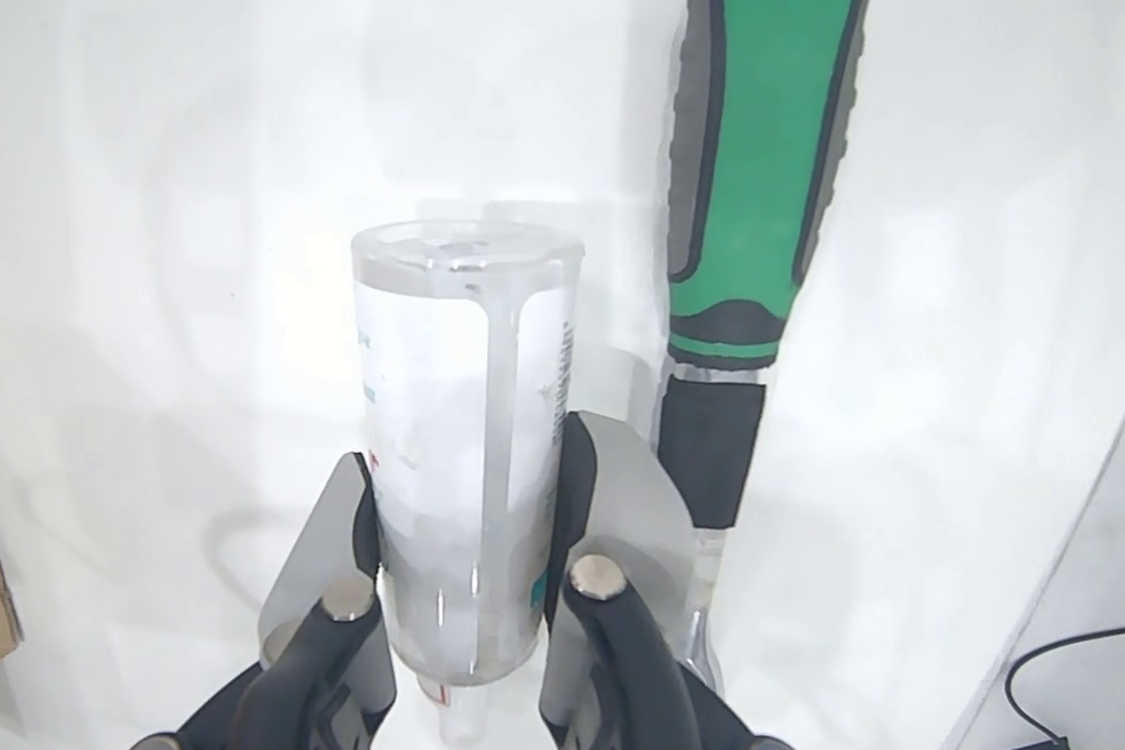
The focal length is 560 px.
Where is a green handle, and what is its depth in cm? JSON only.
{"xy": [772, 41], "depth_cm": 8.3}
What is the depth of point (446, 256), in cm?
8.3
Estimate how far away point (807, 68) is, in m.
0.08
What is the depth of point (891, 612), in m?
0.14
